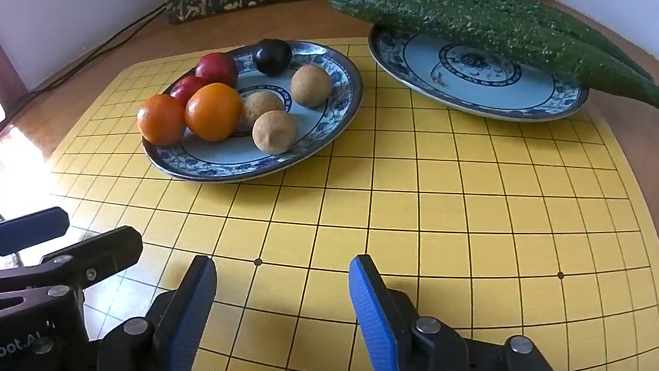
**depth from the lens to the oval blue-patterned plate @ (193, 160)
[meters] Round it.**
0.19 meters

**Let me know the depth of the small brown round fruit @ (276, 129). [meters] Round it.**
0.17 meters

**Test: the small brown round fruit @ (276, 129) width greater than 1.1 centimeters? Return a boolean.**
true

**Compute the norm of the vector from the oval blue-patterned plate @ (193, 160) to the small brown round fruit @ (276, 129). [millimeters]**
59 millimeters

